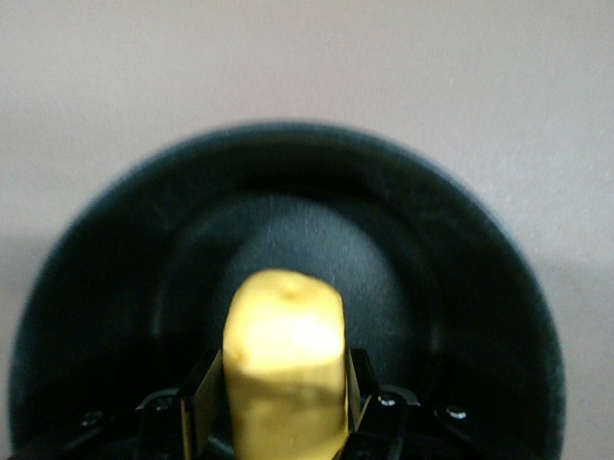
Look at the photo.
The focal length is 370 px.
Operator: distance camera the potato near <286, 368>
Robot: Looks like 142 millimetres.
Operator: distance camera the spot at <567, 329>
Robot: Looks like 196 millimetres.
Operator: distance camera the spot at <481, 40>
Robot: Looks like 199 millimetres.
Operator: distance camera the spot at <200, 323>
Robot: Looks like 196 millimetres.
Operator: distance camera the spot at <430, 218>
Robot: Looks like 147 millimetres.
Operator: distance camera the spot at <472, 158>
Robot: Looks like 196 millimetres.
